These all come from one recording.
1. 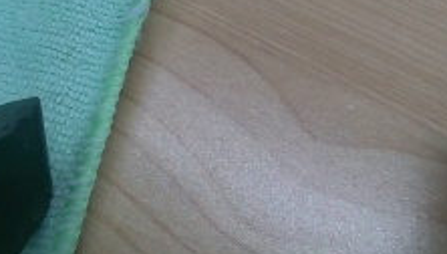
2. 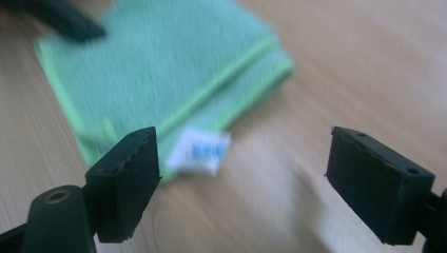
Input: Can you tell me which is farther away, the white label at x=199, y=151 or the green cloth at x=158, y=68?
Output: The green cloth.
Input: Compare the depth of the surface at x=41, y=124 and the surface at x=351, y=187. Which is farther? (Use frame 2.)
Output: The surface at x=41, y=124.
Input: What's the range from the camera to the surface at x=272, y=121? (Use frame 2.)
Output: 13.7 cm.
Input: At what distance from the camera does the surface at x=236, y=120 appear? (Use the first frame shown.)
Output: 10.4 cm.
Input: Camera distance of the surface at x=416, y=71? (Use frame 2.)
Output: 14.9 cm.
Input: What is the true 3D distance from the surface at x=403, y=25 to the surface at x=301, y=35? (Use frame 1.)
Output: 2.8 cm.
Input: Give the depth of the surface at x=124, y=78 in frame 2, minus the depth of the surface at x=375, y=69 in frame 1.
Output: 4.1 cm.
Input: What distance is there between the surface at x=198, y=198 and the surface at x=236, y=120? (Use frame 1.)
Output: 2.0 cm.
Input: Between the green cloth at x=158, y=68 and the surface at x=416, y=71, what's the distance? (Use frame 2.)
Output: 16.9 cm.
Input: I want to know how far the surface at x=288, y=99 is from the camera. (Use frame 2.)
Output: 14.4 cm.
